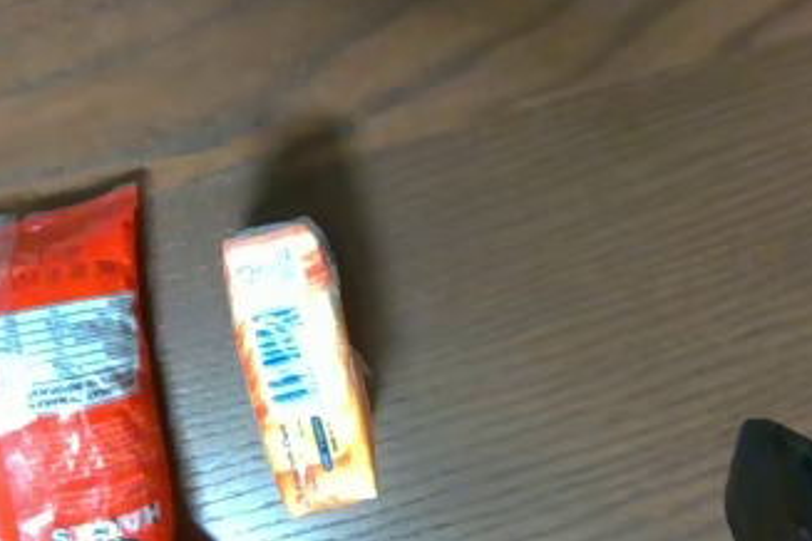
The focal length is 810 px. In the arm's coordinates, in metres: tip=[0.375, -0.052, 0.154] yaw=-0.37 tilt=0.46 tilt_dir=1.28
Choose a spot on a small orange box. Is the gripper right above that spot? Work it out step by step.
Small orange box: at (301, 373)
Where the gripper would land: (321, 361)
Gap right in the image ≈ -0.005 m
Gap up in the image ≈ -0.003 m
Image right, in the arm's axes = (cos(yaw), sin(yaw)) = (cos(-0.37), sin(-0.37)) = (0.932, -0.362)
Image up, in the arm's axes = (-sin(yaw), cos(yaw)) = (0.362, 0.932)
Move = gap right * image right + gap up * image up = -0.005 * (0.932, -0.362) + (-0.003) * (0.362, 0.932) = (-0.006, -0.001) m
Goal = tip + move = (0.375, -0.052) + (-0.006, -0.001) = (0.369, -0.053) m
Distance to move = sqrt((-0.006)^2 + (-0.001)^2) = 0.006 m
Lined up (within 0.02 m)? 0.006 < 0.02, so yes
